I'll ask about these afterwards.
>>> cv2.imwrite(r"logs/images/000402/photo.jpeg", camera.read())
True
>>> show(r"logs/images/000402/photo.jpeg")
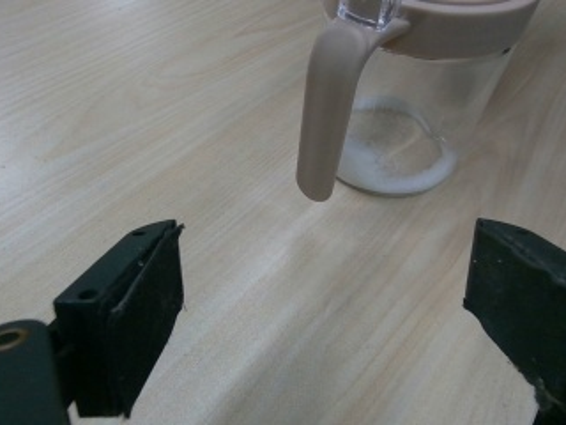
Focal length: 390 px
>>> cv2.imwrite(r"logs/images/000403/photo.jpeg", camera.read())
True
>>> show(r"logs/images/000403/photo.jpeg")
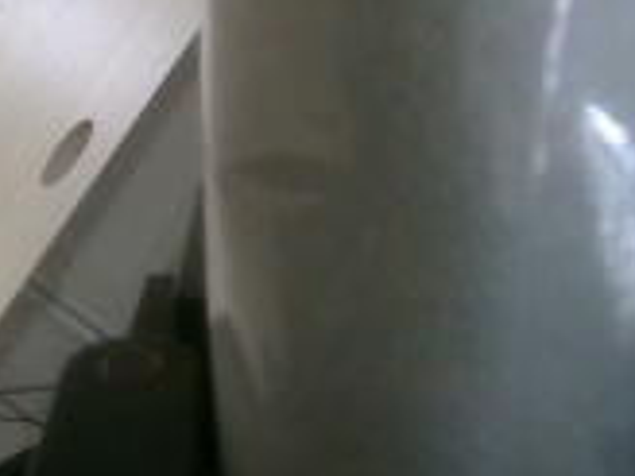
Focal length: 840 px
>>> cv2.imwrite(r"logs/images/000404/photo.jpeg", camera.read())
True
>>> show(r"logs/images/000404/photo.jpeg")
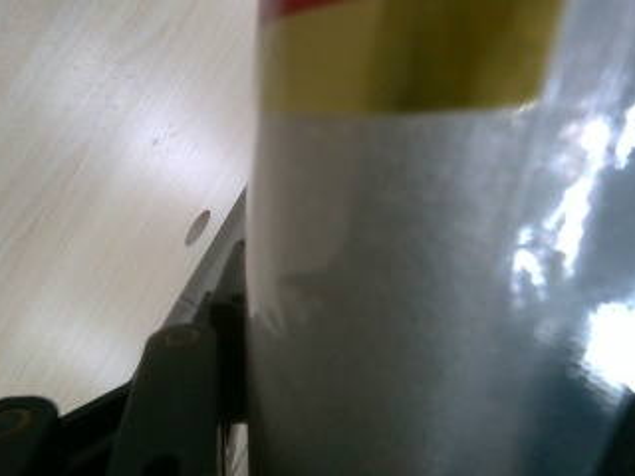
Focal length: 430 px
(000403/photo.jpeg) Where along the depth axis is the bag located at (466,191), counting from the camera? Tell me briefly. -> About 5.8 centimeters from the camera.
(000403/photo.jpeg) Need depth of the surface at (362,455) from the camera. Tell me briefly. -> About 6.4 centimeters.
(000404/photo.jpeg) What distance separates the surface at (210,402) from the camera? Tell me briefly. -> The depth is 6.0 centimeters.
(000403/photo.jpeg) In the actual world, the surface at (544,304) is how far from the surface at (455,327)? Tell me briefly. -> I'd say 0.6 centimeters.
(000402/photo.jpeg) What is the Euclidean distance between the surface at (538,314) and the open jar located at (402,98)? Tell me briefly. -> Around 10.4 centimeters.
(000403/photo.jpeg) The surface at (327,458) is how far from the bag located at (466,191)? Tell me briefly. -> Close to 2.3 centimeters.
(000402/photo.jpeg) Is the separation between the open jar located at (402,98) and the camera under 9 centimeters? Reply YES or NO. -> NO.
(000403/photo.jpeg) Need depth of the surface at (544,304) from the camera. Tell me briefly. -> About 6.0 centimeters from the camera.
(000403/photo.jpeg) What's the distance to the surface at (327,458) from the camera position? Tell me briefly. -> I'd estimate 6.5 centimeters.
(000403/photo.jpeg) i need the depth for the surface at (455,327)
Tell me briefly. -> The camera is 6.0 centimeters from the surface at (455,327).
